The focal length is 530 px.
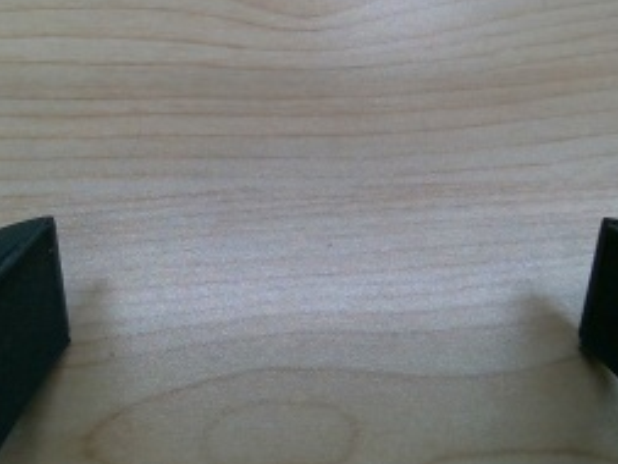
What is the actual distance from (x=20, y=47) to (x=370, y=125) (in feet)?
0.278

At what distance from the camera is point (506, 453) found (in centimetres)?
9.1

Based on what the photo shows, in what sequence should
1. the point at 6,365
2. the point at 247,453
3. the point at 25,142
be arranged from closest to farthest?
the point at 6,365 → the point at 247,453 → the point at 25,142

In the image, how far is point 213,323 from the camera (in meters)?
0.097

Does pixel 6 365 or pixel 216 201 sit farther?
pixel 216 201

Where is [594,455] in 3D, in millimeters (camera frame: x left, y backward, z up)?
(-47, -92, -37)

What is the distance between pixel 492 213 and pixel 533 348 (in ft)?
0.088

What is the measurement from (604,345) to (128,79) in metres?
0.108

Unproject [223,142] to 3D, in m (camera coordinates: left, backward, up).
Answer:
(0.019, -0.113, 0.019)

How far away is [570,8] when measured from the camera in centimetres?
13.3

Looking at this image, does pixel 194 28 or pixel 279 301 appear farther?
pixel 194 28

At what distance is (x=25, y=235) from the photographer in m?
0.075

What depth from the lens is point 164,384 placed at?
9.2 centimetres

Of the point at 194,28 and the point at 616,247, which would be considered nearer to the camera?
the point at 616,247

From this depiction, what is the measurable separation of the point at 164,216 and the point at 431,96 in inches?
2.54

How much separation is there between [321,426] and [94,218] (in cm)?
5.9

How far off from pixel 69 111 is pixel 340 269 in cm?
6.9

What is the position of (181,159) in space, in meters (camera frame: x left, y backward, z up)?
(0.027, -0.110, 0.015)

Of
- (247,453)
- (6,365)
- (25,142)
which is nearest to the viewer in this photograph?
(6,365)

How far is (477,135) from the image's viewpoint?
0.383ft

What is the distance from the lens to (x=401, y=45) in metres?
0.126

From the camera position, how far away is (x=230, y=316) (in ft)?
0.321

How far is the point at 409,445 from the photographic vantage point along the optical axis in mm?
91
